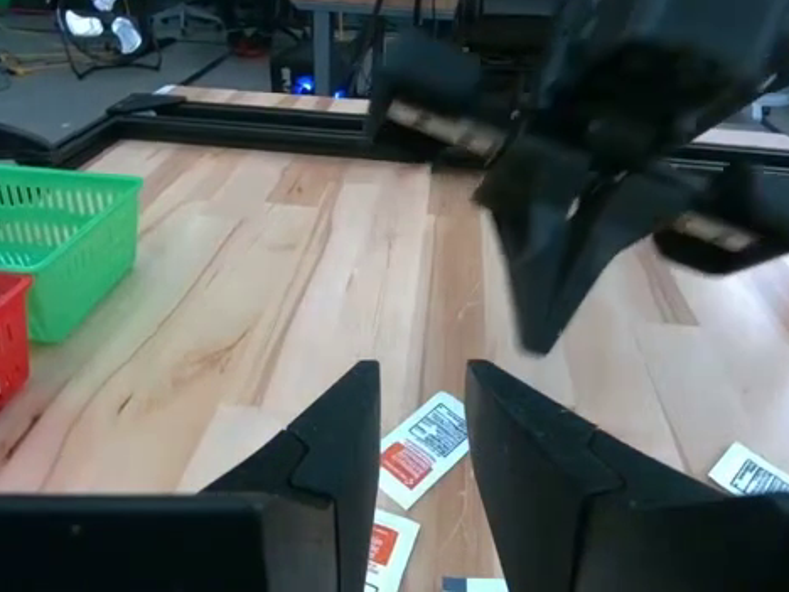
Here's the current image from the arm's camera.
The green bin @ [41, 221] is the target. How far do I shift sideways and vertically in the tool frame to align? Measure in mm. Left 234 millimetres; down 23 millimetres.
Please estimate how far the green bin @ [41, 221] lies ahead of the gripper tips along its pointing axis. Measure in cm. Approximately 25.8 centimetres.
